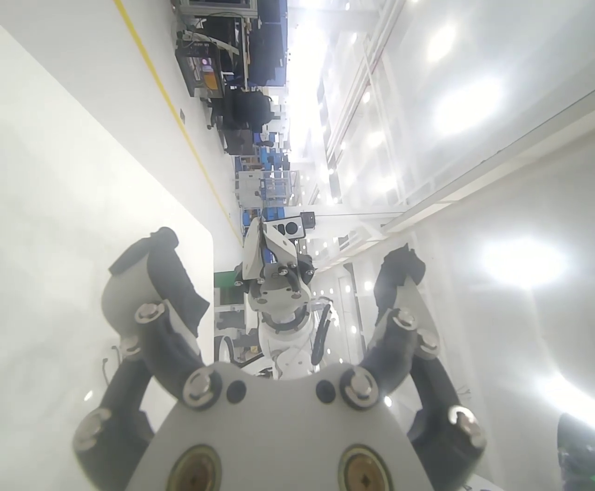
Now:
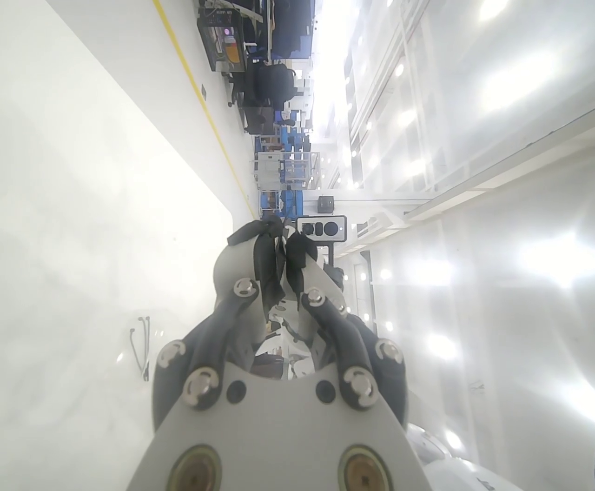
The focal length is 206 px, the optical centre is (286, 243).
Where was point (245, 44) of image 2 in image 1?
[223, 73]
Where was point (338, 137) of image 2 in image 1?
[315, 156]
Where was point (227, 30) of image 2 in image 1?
[204, 61]
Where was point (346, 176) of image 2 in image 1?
[325, 193]
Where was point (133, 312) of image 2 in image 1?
[107, 340]
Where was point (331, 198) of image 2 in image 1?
[312, 213]
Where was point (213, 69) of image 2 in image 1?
[191, 95]
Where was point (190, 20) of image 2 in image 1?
[169, 51]
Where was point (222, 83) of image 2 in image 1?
[201, 108]
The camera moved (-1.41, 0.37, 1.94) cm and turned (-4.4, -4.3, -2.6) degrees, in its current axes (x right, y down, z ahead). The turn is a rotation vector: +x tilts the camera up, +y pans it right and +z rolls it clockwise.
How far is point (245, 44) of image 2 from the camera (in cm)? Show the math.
Match in image 1: (223, 73)
Lens distortion: small
Corrected for the turn = (223, 73) rotated by (4.4, 4.3, 2.6) degrees = (244, 46)
Shift in y = 46 − 44 = 2 px, too small to triangulate
Depth by eye ≈ 255.4 cm
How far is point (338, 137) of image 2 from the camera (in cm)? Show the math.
Match in image 1: (315, 156)
Lens distortion: small
Corrected for the turn = (315, 156) rotated by (4.4, 4.3, 2.6) degrees = (337, 137)
Shift in x = 337 − 338 = -1 px, too small to triangulate
Depth by eye ≈ 594.5 cm
